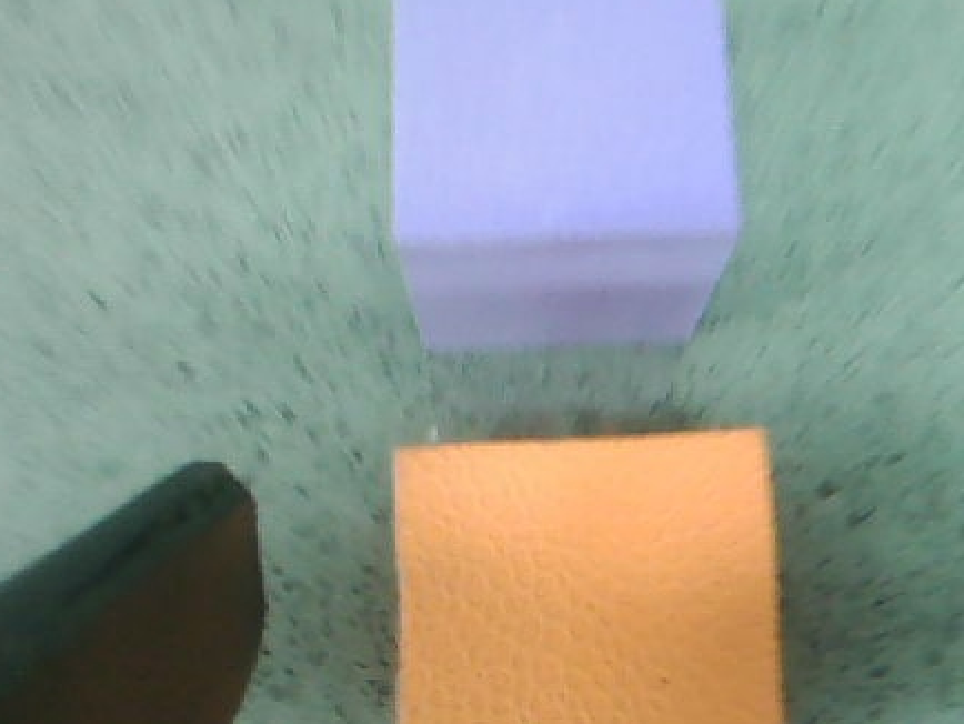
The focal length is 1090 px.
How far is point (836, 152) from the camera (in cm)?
26.2
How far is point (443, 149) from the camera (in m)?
0.188
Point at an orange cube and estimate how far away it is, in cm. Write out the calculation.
Location: (591, 689)
Edges: (401, 655), (778, 633)
Size in the image = √((778 − 401)² + (655 − 633)²) = 378 px
Physical size ≈ 5.6 cm
Depth = focal length × physical size / size in the image = 1090 × 5.6 / 378 = 16.1 cm
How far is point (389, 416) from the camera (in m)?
0.232
